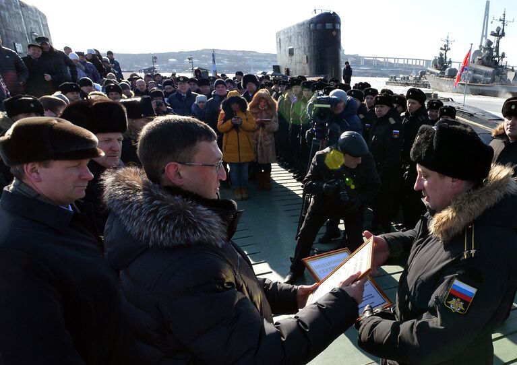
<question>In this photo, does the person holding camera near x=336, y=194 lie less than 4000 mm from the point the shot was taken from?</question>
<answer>Yes.</answer>
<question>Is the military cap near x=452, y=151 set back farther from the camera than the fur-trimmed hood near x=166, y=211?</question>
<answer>Yes.</answer>
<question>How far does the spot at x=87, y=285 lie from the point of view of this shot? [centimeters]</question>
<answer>Depth: 137.0 cm.</answer>
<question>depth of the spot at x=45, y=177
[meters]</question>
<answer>Its depth is about 1.445 m.</answer>
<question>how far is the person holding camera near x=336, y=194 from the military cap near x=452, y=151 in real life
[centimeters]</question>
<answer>Approximately 149.5 cm.</answer>
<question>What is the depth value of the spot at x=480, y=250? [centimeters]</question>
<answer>Looks like 136.7 cm.</answer>
